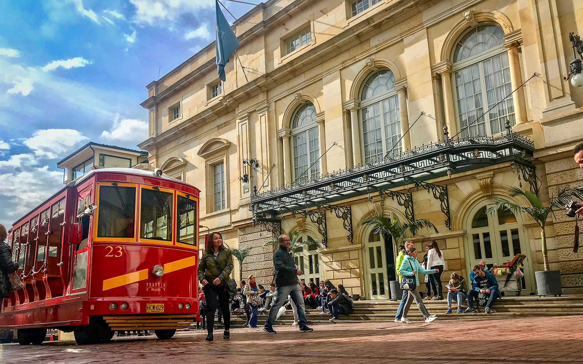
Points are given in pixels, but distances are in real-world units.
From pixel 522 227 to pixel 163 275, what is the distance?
35.9 ft

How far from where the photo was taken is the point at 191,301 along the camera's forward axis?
10383mm

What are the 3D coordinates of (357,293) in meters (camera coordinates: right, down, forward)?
(2.52, 4.25, 19.64)

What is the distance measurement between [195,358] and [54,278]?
6.21m

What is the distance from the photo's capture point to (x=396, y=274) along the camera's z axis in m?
17.9

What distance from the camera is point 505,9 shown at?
54.9 ft

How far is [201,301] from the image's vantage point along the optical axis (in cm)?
1848

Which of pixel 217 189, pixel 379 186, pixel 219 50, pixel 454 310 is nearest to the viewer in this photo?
pixel 454 310

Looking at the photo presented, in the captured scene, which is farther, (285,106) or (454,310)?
(285,106)

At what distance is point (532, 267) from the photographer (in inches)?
594

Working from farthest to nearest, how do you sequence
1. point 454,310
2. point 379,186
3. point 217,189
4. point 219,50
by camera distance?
point 217,189 → point 219,50 → point 379,186 → point 454,310

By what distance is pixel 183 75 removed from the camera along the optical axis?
31609 mm

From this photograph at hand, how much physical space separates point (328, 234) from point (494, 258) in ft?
22.9

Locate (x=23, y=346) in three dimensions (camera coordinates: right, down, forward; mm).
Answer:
(-6309, 3875, 12133)

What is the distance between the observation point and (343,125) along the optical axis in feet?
69.7

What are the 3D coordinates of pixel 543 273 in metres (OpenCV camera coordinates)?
(6.42, 2.34, 13.09)

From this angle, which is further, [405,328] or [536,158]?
[536,158]

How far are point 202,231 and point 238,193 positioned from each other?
356 centimetres

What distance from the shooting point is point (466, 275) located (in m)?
16.5

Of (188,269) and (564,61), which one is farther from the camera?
(564,61)

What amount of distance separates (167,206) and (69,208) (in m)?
2.01

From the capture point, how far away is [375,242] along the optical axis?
19562mm

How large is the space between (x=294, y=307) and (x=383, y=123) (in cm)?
973
